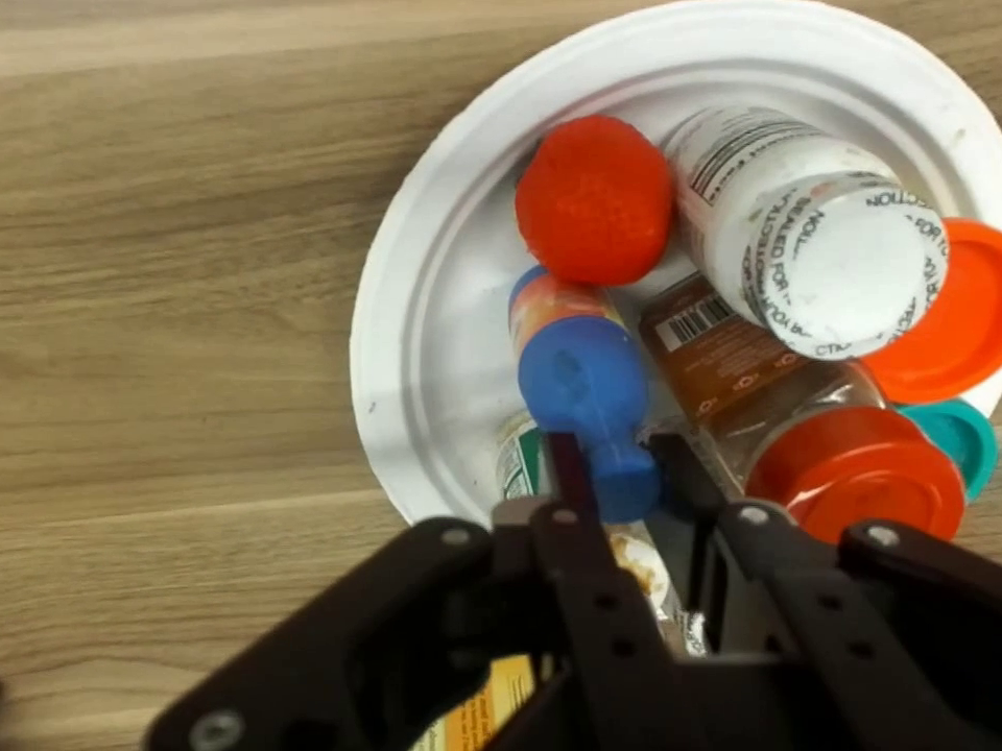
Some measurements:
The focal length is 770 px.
For this image, determine the depth of the blue bottle at column 583, row 377. In centimetres, please.
18.1 cm
For my lab report, what is the width of the round orange plushie at column 595, row 201, in centimetres?
4.2 cm
Work out how far the blue bottle at column 583, row 377 is from the round orange plushie at column 595, row 201. In centimetres, please.
4.8 cm
